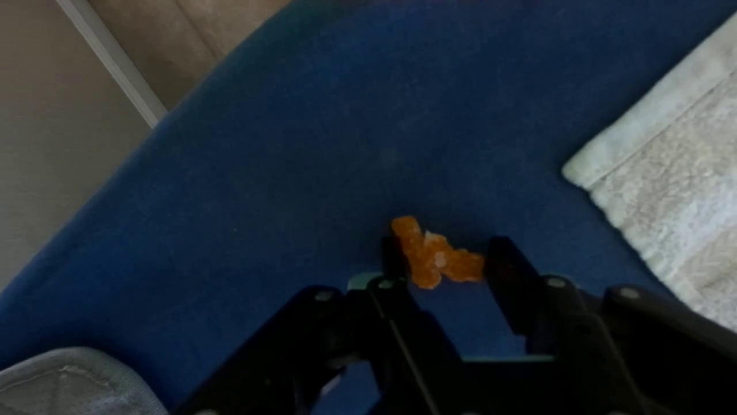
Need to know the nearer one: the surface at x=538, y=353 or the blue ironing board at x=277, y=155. The surface at x=538, y=353.
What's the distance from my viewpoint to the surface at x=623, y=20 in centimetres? 15 centimetres.
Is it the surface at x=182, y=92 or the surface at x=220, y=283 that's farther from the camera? The surface at x=182, y=92.
